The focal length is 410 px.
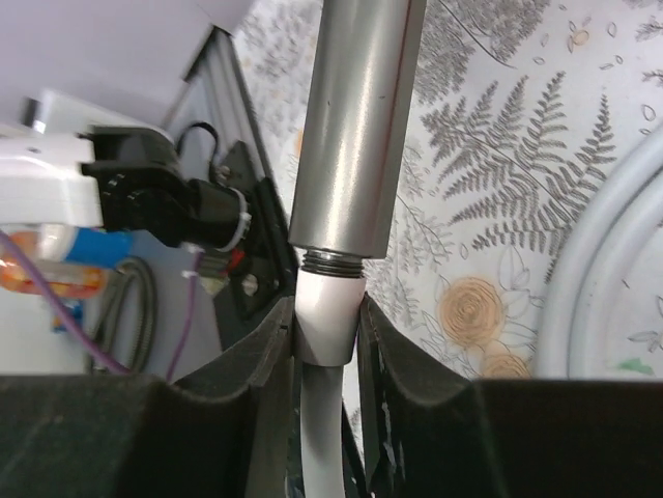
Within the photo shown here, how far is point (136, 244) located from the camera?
0.653 metres

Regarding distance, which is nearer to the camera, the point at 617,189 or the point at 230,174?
the point at 617,189

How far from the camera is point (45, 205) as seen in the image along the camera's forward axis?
0.963 ft

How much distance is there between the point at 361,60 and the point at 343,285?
0.213 ft

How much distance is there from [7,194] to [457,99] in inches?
12.37

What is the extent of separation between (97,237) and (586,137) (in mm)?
656

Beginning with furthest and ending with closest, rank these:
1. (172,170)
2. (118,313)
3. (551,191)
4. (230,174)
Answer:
(118,313) → (230,174) → (172,170) → (551,191)

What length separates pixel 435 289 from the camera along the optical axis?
0.250 metres

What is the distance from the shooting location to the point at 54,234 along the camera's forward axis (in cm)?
60.6

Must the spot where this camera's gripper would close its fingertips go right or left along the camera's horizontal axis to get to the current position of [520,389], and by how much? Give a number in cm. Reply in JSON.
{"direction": "right", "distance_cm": 1.7}

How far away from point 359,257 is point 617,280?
0.131m

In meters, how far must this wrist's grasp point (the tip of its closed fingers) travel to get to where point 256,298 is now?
0.238

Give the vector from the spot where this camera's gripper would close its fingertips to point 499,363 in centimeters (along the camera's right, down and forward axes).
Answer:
(9.0, 3.9, 6.5)

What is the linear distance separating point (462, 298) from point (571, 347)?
64 mm

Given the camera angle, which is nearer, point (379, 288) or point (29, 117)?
point (379, 288)

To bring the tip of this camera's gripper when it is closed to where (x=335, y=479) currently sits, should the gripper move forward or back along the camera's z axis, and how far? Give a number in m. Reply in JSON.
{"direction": "back", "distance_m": 0.023}

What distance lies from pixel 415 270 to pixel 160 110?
54.8cm

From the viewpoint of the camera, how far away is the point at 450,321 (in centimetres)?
23.9

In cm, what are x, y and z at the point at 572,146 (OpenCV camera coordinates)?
(12.4, -5.5, 20.9)

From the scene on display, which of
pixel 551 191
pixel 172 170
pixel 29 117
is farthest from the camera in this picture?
pixel 29 117

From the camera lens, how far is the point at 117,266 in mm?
662

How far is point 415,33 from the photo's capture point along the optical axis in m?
0.120

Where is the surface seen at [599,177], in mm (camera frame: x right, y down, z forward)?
(131, -37, 197)

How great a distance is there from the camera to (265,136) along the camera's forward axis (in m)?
0.425

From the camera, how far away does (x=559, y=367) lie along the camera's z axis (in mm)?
185

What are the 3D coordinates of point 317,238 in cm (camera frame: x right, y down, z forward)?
(-0.4, -0.5, 11.9)

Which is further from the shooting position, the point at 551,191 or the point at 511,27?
the point at 511,27
